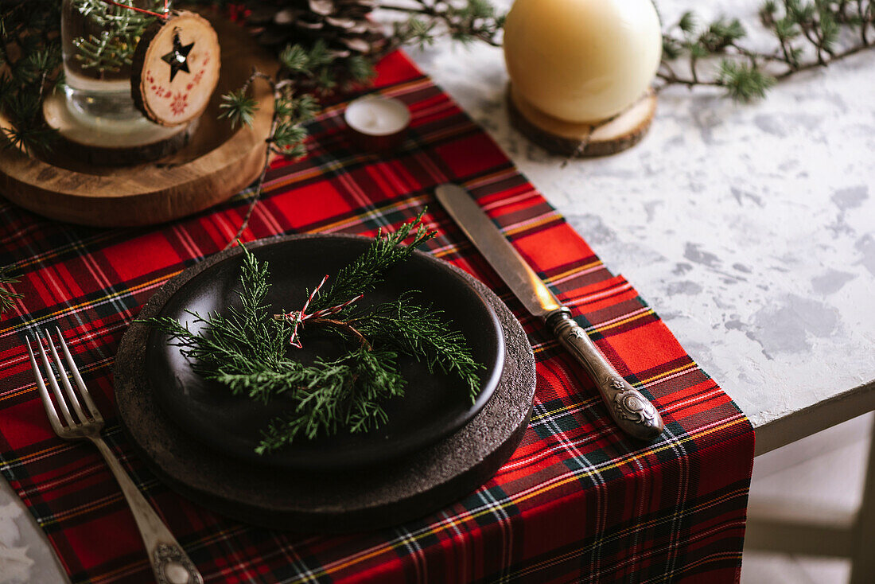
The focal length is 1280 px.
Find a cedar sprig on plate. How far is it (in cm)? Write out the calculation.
Location: (325, 380)
Edges: (192, 362), (460, 332)
Apparent size = sqrt((460 - 192)^2 + (362 - 332)^2) = 270 px
Real size: about 13.9 cm
Depth = focal length * real size / apparent size = 1280 * 13.9 / 270 = 65.9 cm
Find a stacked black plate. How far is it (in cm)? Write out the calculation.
Location: (342, 463)
Edges: (118, 400), (531, 400)
Apparent size = 531 - 118 = 413 px
Real size: about 20.7 cm
Depth = focal length * real size / apparent size = 1280 * 20.7 / 413 = 64.2 cm
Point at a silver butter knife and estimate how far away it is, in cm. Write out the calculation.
Location: (551, 313)
Edges: (443, 185), (656, 436)
Apparent size = sqrt((656 - 443)^2 + (436 - 185)^2) = 329 px
Real size: about 19.1 cm
Depth = focal length * real size / apparent size = 1280 * 19.1 / 329 = 74.3 cm
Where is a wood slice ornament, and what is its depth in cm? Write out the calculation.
Location: (176, 68)
Edges: (160, 123), (192, 12)
Apparent size = sqrt((192 - 160)^2 + (123 - 12)^2) = 116 px
Real size: about 7.1 cm
Depth = focal length * real size / apparent size = 1280 * 7.1 / 116 = 78.3 cm
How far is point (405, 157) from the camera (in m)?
0.881
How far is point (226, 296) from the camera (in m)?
0.699
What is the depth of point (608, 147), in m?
0.891
